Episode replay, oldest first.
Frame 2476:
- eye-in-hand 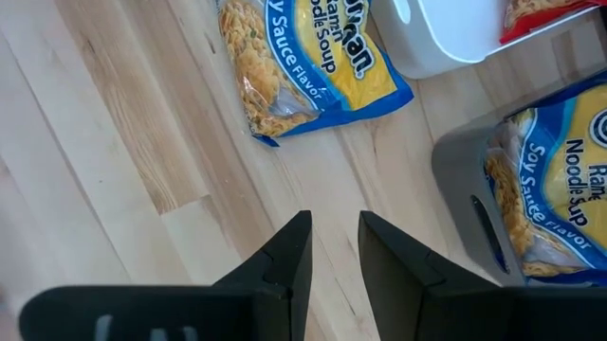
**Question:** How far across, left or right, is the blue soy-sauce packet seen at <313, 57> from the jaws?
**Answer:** Something like 6 millimeters left.

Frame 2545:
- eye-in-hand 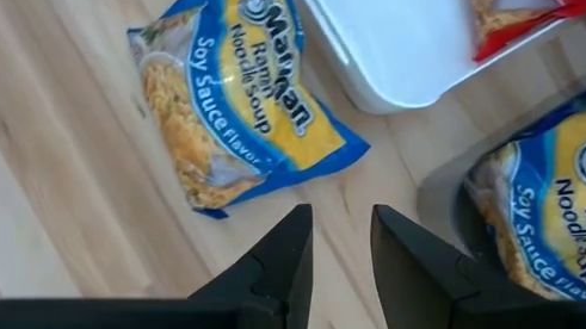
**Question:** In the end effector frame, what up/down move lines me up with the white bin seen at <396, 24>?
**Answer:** 48 millimeters up in the wrist view.

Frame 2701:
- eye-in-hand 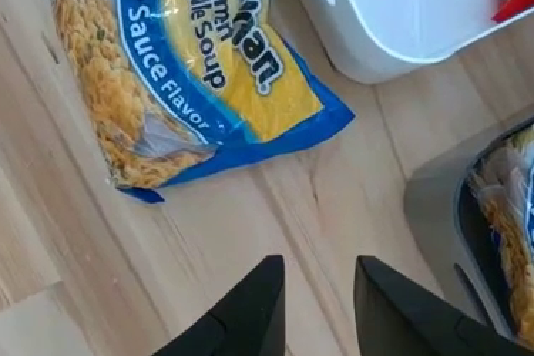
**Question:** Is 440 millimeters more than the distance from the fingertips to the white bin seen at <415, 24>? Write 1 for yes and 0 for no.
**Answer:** 1

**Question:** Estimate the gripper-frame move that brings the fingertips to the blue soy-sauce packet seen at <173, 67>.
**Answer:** 53 millimeters left, 40 millimeters up and 98 millimeters forward.

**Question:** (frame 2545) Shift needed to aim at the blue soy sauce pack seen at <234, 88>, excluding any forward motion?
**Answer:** Approximately 50 millimeters left and 16 millimeters up.

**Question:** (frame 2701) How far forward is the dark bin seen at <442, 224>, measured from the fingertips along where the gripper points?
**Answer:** Around 76 millimeters to go.

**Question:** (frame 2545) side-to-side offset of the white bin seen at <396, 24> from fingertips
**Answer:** 53 millimeters right or so.

